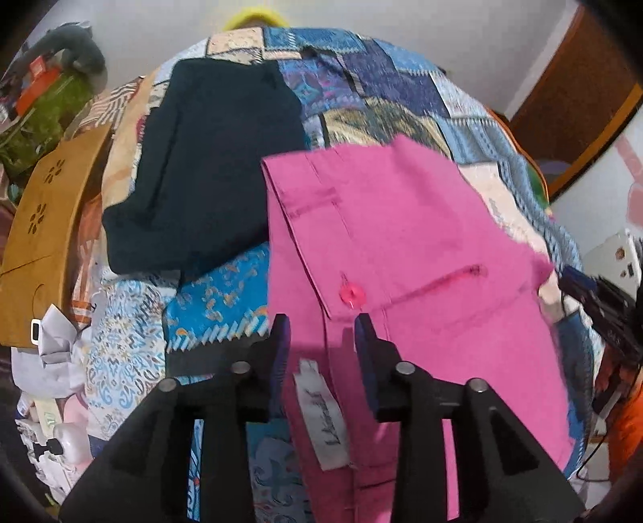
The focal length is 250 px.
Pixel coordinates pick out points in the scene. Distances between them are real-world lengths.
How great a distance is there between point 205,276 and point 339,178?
0.175 m

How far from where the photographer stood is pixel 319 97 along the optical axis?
14.16 inches

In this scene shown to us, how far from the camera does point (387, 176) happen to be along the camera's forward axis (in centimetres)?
22.9

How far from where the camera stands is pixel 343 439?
0.311ft

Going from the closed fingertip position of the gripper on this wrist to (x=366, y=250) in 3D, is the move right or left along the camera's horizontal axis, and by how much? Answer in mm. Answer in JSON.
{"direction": "right", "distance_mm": 32}

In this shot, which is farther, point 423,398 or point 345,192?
point 345,192

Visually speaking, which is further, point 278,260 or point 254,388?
point 278,260

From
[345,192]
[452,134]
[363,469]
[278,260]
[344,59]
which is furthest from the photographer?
[344,59]

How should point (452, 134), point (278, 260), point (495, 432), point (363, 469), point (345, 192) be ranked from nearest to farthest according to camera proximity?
point (495, 432) → point (363, 469) → point (278, 260) → point (345, 192) → point (452, 134)

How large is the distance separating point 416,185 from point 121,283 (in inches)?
13.83

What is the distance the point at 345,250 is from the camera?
6.87 inches

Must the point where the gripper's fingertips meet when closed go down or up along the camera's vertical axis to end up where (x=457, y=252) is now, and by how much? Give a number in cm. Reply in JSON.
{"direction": "up", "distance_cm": 4.1}

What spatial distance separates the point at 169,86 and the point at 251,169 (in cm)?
20.4

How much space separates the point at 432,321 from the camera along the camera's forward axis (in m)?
0.143

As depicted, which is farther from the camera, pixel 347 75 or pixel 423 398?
pixel 347 75

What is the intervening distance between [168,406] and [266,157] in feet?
0.781

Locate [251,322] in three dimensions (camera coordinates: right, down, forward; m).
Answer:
(-0.052, 0.046, 0.171)

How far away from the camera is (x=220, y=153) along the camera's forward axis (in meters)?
0.239

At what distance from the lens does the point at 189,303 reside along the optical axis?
0.225 metres

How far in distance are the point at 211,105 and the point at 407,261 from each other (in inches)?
11.93

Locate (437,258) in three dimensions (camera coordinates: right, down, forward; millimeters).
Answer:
(85, 0, 169)

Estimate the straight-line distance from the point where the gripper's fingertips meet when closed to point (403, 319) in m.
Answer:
0.051

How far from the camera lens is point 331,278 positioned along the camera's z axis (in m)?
0.157

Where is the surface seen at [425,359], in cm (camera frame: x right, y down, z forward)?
(6.1, 5.8, 12.8)

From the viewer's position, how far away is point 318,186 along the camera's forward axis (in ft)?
0.680

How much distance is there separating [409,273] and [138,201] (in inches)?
11.12

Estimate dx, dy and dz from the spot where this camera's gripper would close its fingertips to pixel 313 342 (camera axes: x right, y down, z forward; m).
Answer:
(-0.005, 0.012, 0.005)
